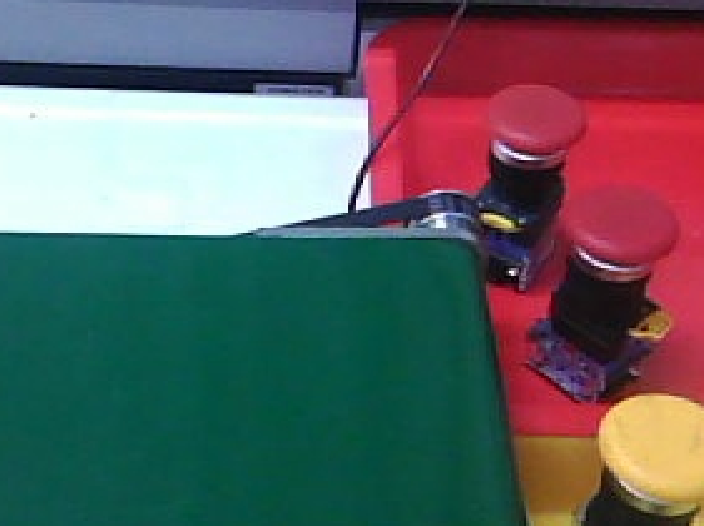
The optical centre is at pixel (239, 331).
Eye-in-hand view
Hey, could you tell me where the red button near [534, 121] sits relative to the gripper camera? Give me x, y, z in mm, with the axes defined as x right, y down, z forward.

109, -77, 455

